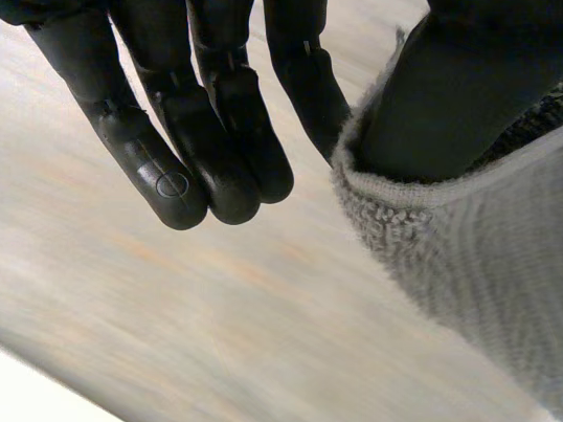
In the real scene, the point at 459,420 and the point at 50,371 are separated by 49 centimetres, point to point.
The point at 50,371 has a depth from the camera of 46 centimetres.
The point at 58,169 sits 48 centimetres from the camera.
